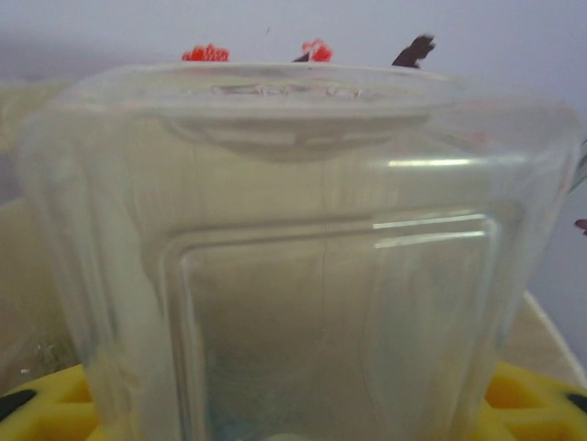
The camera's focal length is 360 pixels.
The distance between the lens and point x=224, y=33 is 0.210 m.
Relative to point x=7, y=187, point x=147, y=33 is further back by 0.035 m.
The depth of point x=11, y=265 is 0.178 m.
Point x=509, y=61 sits 0.329 m from the camera.
